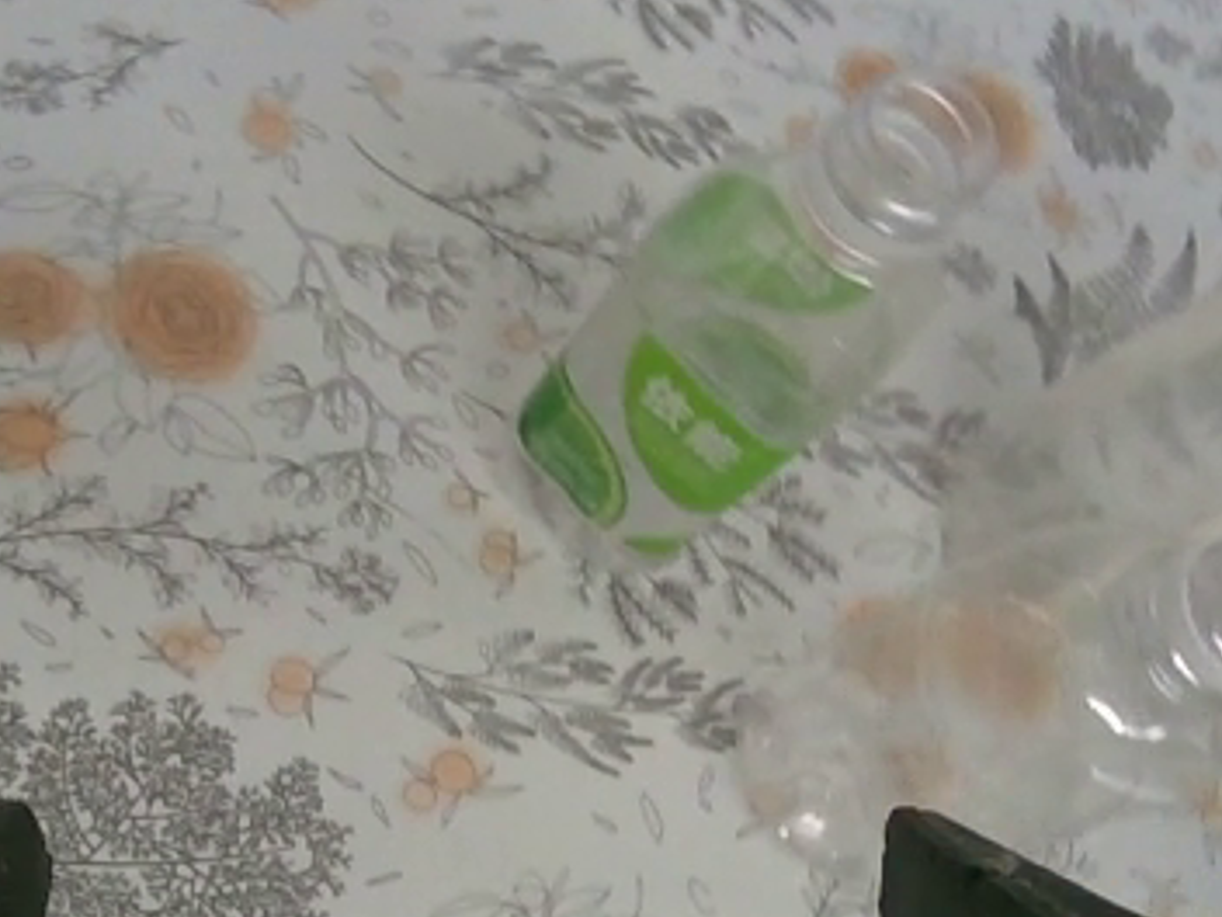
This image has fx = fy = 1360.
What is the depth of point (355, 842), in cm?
34.2
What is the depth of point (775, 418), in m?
0.288
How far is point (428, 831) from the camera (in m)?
0.347
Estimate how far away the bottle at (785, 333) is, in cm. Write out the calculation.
True span ≈ 5.5 cm
Edges: (667, 214), (853, 401)
Span in pixels = √((853 − 667)² + (401 − 214)²) = 264 px
Distance from the camera = focal length × true span ÷ span in pixels = 1360 × 5.5 ÷ 264 = 28.3 cm
